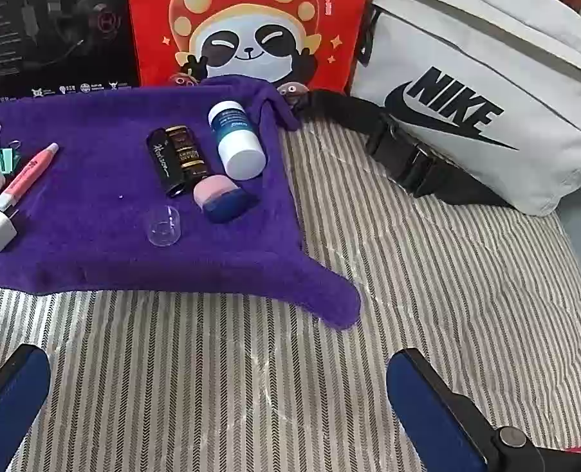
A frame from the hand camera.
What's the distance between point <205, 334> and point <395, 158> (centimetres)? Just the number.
23.5

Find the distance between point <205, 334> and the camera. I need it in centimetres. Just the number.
25.6

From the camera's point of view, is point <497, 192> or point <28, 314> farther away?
point <497, 192>

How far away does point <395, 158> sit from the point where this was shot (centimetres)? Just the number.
36.3

